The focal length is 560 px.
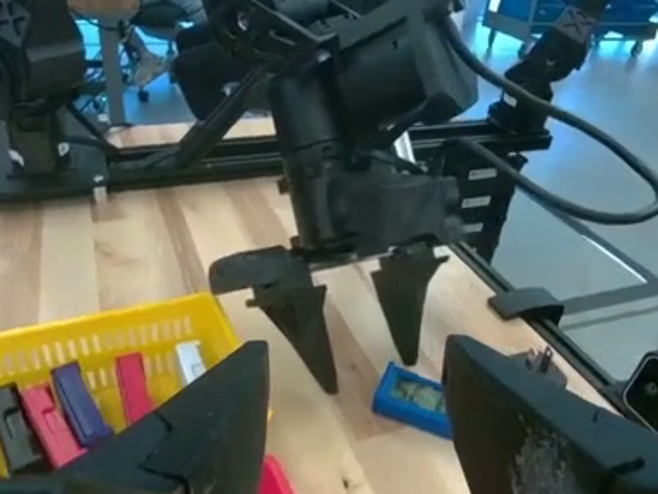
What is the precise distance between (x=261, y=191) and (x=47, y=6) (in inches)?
10.34

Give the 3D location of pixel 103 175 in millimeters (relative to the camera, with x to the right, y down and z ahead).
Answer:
(-231, -73, 562)

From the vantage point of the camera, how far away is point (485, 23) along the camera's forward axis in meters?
4.301

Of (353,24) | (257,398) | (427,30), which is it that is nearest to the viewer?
(257,398)

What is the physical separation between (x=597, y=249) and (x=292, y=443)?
2188 mm

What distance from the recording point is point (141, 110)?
9.630 ft

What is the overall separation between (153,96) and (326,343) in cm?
310.7

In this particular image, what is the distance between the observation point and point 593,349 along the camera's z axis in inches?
67.39

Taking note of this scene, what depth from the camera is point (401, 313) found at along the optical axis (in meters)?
0.393

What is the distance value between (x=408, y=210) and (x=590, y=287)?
6.241 ft

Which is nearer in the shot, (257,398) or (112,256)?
(257,398)

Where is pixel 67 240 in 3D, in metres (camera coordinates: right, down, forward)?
(-0.240, -0.005, 0.500)

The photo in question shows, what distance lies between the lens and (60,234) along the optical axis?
508mm

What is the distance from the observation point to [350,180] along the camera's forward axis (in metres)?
0.342

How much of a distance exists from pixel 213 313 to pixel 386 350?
13.6 centimetres

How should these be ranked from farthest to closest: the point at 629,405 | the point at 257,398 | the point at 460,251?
the point at 460,251
the point at 629,405
the point at 257,398

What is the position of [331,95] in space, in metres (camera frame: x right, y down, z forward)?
(0.001, -0.097, 0.358)

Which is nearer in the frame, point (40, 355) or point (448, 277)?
point (40, 355)

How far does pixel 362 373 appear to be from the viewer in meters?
0.388

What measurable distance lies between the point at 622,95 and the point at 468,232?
157.36 inches

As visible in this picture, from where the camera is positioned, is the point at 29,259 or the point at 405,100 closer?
the point at 405,100

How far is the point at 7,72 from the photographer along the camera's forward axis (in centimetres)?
47.2

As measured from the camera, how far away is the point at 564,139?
129.65 inches
